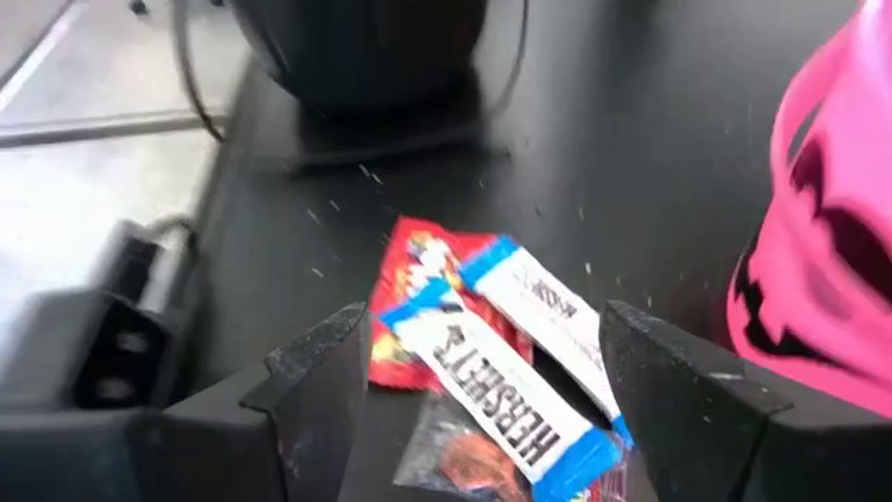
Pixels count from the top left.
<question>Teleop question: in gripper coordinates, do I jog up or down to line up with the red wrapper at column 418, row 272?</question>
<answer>down</answer>
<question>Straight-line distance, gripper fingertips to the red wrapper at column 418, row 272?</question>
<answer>9.4 centimeters</answer>
